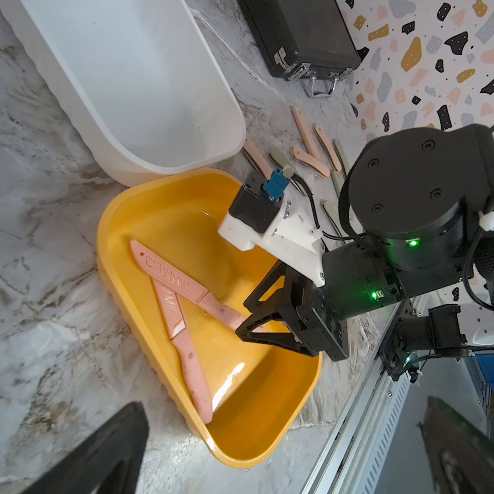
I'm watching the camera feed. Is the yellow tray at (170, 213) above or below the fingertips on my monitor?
The yellow tray at (170, 213) appears above the fingertips in the image.
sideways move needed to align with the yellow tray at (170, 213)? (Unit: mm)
To line the gripper up with the yellow tray at (170, 213), it needs to move 122 mm left.
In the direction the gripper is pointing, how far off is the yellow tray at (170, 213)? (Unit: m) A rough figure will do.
For the fingertips to be even with the yellow tray at (170, 213), the arm must advance 0.22 m.
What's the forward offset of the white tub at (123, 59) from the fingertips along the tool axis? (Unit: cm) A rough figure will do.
Along the tool axis, the white tub at (123, 59) sits beyond the tool tip by 30 cm.
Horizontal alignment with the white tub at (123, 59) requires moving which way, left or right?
Relative to the end effector, the white tub at (123, 59) falls on the left.
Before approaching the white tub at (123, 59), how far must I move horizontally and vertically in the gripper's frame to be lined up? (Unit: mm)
Aligning the claw with the white tub at (123, 59) in gripper coordinates takes 176 mm left and 132 mm up.
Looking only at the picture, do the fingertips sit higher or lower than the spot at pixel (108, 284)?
In the picture, the fingertips appear lower than the spot at pixel (108, 284).
